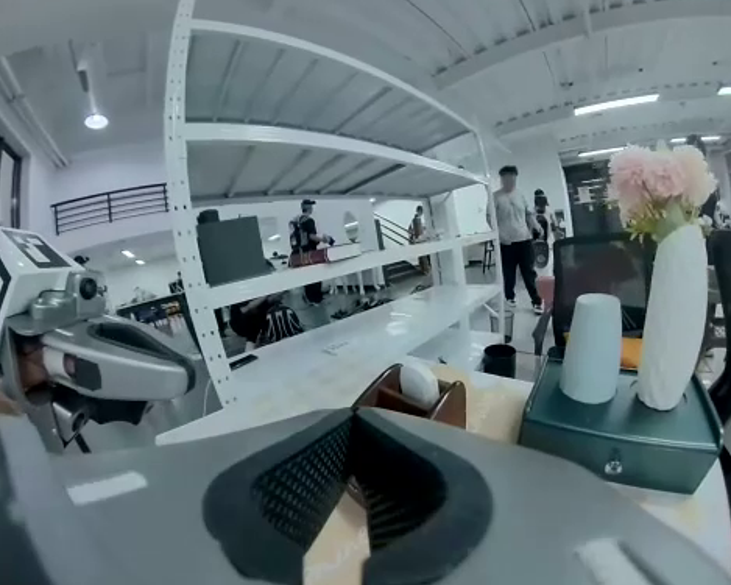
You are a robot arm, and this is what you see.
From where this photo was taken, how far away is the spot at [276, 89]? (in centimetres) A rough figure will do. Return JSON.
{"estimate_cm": 83}
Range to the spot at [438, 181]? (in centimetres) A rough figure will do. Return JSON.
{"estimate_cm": 145}
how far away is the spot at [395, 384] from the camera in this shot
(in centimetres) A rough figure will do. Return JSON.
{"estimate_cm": 31}
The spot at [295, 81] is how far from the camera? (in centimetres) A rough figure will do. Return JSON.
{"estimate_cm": 81}
